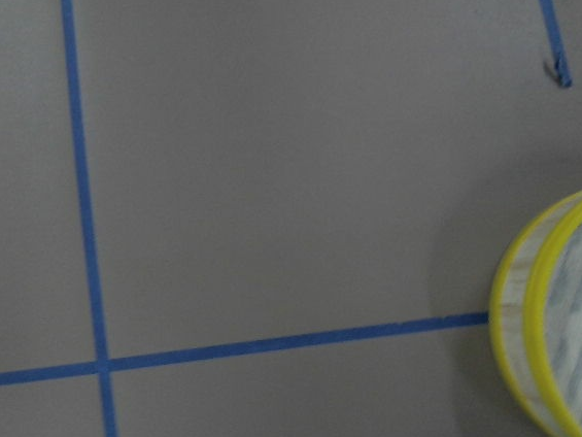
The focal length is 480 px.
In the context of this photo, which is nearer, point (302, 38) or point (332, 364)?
point (332, 364)

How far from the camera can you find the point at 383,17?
0.40 metres

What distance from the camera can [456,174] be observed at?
1.266ft

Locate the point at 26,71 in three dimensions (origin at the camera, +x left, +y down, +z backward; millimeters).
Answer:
(225, -125, -403)

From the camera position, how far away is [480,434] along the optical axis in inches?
14.20

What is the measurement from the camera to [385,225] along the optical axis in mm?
382

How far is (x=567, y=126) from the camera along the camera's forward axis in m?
0.39

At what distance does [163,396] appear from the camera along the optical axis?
36.8 cm

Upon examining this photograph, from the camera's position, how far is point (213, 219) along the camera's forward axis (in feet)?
1.26

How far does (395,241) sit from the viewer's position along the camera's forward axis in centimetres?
38.0

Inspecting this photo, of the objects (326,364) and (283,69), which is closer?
(326,364)

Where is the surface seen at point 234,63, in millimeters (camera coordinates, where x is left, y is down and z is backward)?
(47, -129, -400)

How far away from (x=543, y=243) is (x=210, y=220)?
0.24 metres

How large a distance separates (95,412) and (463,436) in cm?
28.4

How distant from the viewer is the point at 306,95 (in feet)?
1.30

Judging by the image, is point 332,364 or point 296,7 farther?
point 296,7

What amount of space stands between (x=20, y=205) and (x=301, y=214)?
0.23m

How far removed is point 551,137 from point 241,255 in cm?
26.5

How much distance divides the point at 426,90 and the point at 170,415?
0.33 meters

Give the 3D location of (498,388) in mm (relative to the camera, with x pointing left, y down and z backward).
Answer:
(-157, 129, -365)

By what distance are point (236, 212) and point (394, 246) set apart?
128 mm
